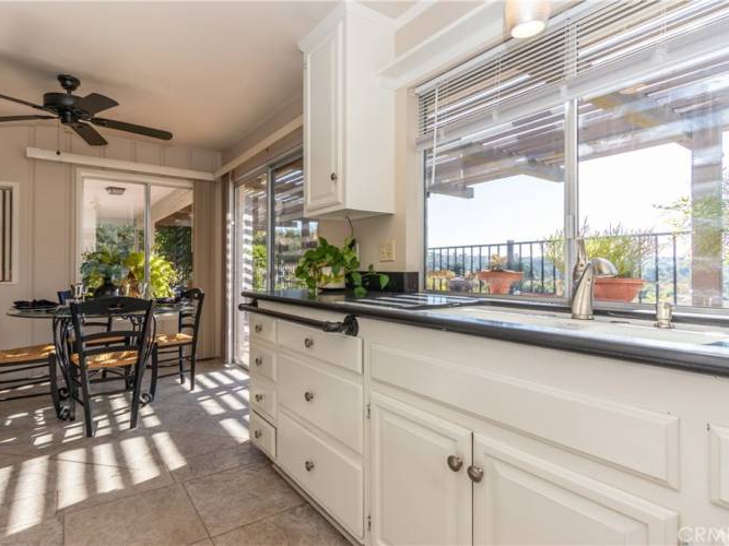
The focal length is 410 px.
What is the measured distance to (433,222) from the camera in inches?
88.1

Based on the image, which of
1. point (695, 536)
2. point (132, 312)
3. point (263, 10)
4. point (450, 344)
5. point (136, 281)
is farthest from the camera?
point (136, 281)

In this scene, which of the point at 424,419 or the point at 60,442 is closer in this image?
the point at 424,419

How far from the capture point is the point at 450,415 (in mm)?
1149

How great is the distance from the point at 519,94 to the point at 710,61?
0.63 metres

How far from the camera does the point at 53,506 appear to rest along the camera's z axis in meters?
1.78

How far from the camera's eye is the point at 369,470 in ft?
4.66

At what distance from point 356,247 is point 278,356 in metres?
0.92

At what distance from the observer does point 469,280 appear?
2049 millimetres

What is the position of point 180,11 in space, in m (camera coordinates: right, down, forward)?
(-1.00, -1.43, 2.18)

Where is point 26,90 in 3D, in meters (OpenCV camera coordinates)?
(-2.64, -1.43, 3.06)

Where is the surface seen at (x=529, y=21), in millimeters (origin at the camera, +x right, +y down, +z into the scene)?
(536, -822, 1364)

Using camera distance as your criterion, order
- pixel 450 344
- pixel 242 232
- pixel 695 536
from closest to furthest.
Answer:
pixel 695 536
pixel 450 344
pixel 242 232

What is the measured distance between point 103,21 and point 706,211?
2967 mm

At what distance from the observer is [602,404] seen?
2.75 feet

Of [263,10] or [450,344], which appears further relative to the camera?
[263,10]

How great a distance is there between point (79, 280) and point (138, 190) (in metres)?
1.14

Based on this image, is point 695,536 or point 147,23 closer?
point 695,536

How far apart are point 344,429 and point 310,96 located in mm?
1825

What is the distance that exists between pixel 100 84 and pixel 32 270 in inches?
77.8

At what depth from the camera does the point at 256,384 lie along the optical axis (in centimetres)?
223

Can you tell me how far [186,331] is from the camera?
4.62 metres

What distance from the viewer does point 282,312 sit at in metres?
1.91
